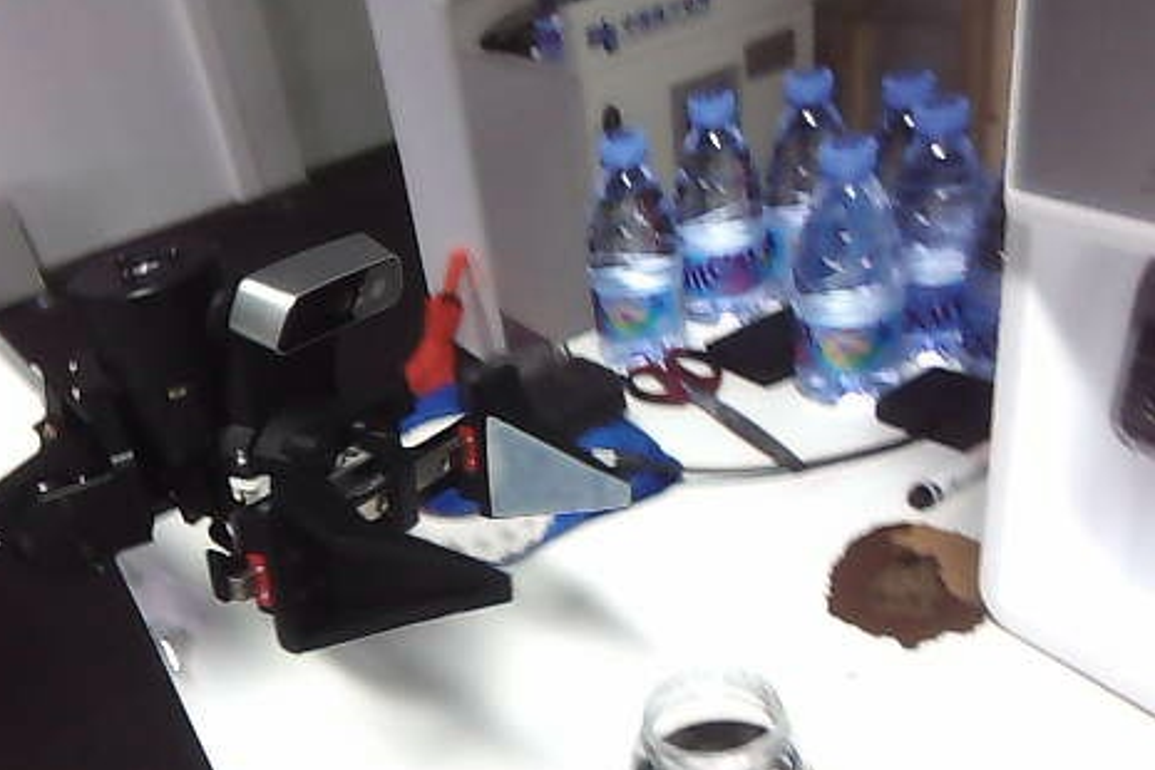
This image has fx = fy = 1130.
End to end, the bottle at 848,249 spans about 15.9 cm.
